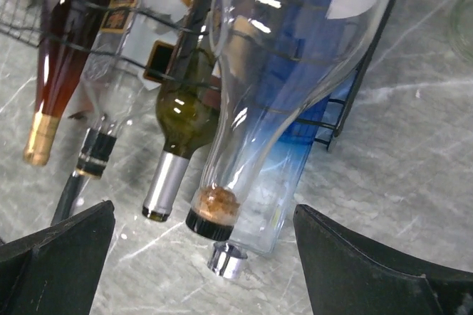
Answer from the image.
### If a tool sits on the right side of the black handle at pixel 71,191 in the camera's view and pushes it sideways, will the black handle at pixel 71,191 move away from the gripper?
Yes.

### If the photo were read like a map with north at the top, which of the black handle at pixel 71,191 or the wine bottle at pixel 71,20 would be further north?
The wine bottle.

### If one arm comes in from the left edge of the photo and another from the right, which arm is farther from the wine bottle at pixel 71,20, right or left?
Right.

### When laying out callouts, which side of the wine bottle at pixel 71,20, right or left, is farther from the gripper?
Left.

